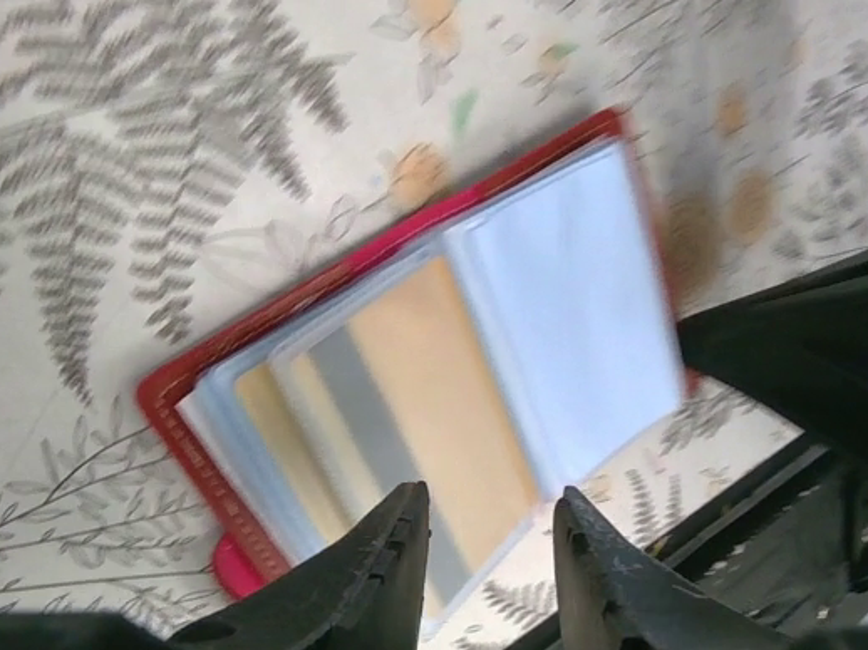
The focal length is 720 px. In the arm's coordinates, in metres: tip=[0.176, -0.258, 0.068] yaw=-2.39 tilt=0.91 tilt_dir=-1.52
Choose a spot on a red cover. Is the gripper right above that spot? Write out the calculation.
Red cover: pixel (166, 386)
Going straight down, the gripper lands at: (365, 448)
Offset right in the picture ≈ -0.045 m
Offset up in the picture ≈ 0.021 m
Picture right, in the arm's axes = (cos(yaw), sin(yaw)) = (cos(-2.39), sin(-2.39)) = (-0.731, -0.683)
Picture up, in the arm's axes = (-sin(yaw), cos(yaw)) = (0.683, -0.731)
Move = offset right × picture right + offset up × picture up = -0.045 × (-0.731, -0.683) + 0.021 × (0.683, -0.731) = (0.047, 0.015) m
Target = tip + move = (0.176, -0.258) + (0.047, 0.015) = (0.223, -0.243) m
Length of the move = √(0.047² + 0.015²) = 0.049 m
Lined up (within 0.02 m)? 0.049 ≥ 0.02, so no
